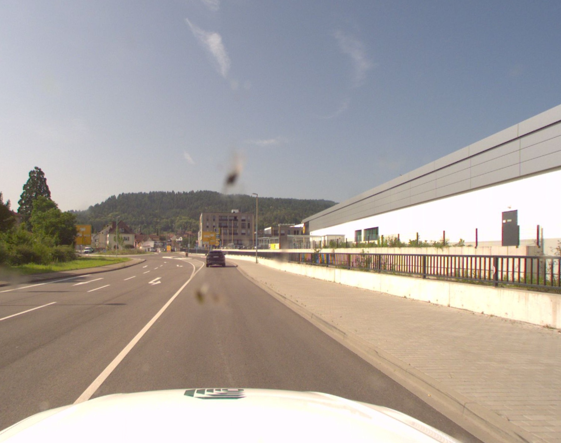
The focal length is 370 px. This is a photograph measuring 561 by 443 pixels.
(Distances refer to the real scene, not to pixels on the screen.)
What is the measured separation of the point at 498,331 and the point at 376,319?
77.4 inches

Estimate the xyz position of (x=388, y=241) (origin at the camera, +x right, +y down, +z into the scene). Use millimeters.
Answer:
(8634, 1804, 33449)

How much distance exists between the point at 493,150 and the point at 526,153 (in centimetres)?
290

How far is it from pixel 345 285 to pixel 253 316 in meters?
7.54

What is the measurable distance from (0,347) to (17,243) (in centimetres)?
3082

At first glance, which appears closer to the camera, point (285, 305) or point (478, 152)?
point (285, 305)

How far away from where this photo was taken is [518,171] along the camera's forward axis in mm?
23949

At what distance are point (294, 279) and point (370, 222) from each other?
2964 centimetres

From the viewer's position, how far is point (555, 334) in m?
7.01

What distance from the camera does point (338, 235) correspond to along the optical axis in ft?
171

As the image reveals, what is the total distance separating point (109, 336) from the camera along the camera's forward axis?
20.0 ft

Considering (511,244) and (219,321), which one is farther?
(511,244)

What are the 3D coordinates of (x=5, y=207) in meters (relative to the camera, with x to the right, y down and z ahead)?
(-17.32, -0.96, 20.24)

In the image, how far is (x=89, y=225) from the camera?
60.6 meters

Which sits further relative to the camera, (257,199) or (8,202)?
(257,199)

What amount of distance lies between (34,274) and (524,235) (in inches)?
1135

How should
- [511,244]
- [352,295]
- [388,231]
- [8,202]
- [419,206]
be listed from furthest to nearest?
[388,231] > [419,206] > [511,244] > [8,202] > [352,295]

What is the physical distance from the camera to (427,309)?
9.46 m

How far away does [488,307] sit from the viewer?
29.8 ft

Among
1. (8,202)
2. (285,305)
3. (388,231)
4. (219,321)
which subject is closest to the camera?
(219,321)

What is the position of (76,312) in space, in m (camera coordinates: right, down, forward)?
(-5.30, 2.31, 8.48)

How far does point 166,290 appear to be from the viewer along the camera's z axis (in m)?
14.0

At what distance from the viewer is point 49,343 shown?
5428 millimetres
